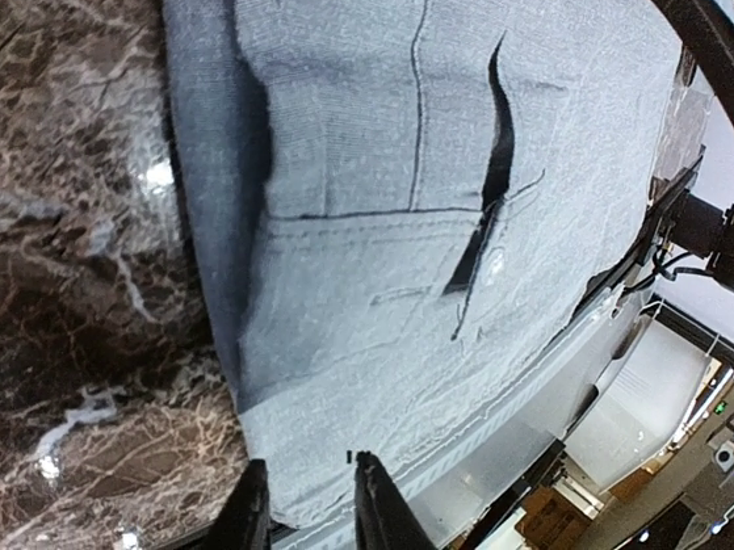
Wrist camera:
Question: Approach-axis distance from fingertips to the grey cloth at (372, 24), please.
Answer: 2.4 centimeters

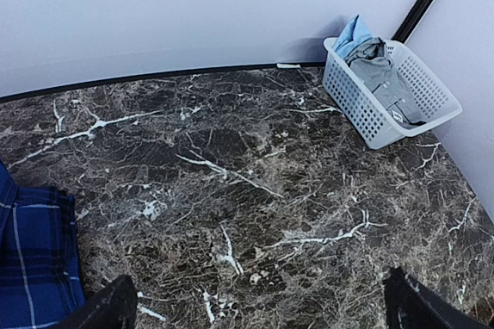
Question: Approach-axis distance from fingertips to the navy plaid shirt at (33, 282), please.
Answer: 6.9 centimeters

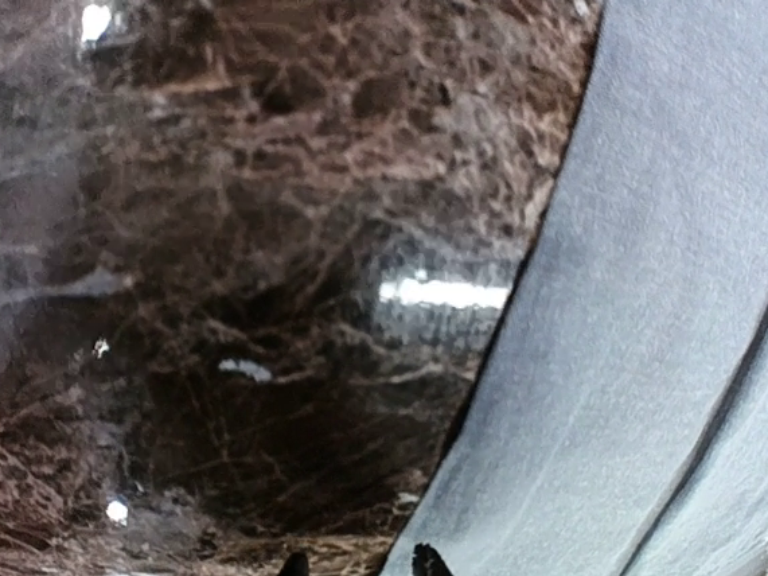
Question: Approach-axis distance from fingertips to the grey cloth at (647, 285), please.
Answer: 1.5 centimeters

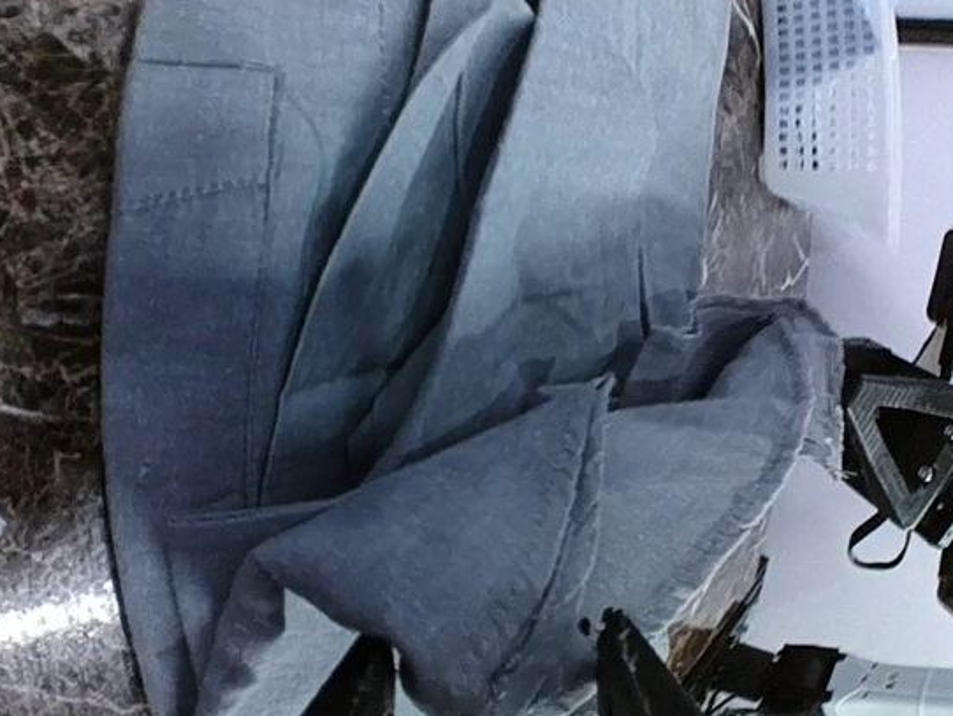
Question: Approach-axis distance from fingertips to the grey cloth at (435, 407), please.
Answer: 6.5 centimeters

